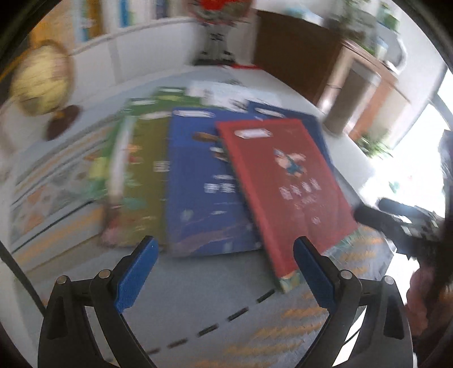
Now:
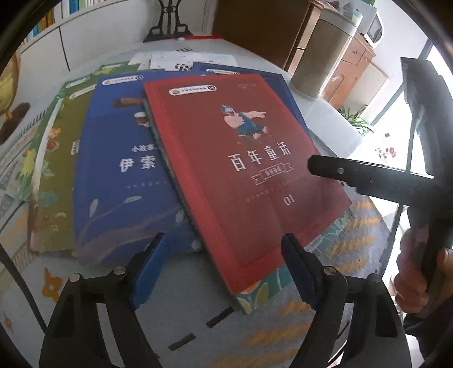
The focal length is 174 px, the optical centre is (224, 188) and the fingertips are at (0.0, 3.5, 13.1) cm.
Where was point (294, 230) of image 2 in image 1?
[318, 240]
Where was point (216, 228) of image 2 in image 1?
[271, 235]
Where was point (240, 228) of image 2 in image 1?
[285, 237]
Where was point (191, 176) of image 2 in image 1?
[257, 201]
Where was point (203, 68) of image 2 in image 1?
[254, 107]
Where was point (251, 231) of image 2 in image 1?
[291, 239]
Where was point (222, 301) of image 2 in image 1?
[268, 285]
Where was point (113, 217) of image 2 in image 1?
[202, 223]
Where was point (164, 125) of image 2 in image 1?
[239, 163]
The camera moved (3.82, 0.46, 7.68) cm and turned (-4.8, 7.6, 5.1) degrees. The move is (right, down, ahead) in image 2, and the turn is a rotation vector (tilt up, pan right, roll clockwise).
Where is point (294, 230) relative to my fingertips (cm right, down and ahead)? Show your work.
Match in image 1: (318, 240)
Lens distortion: too large to triangulate
Estimated depth ≈ 13.9 cm
Right of the camera ≈ 6.1 cm
Down from the camera ≈ 3.6 cm
From the fingertips = (right, down, depth) - fingertips = (6.1, 3.6, 13.9) - (0.0, 3.5, 13.1) = (6.1, 0.1, 0.8) cm
If I closed now, would that point be between the fingertips? no
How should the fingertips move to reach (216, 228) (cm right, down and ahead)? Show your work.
Match in image 1: (271, 235)
Lens distortion: too large to triangulate
Estimated depth ≈ 12.4 cm
Right of the camera = (x - centre x) * depth / focal length = (216 - 224) * 12.4 / 174 = -0.6 cm
Down from the camera = (y - centre y) * depth / focal length = (228 - 188) * 12.4 / 174 = 2.9 cm
From the fingertips = (right, down, depth) - fingertips = (-0.6, 2.9, 12.4) - (0.0, 3.5, 13.1) = (-0.6, -0.6, -0.7) cm
If I closed now, would that point be between the fingertips? yes
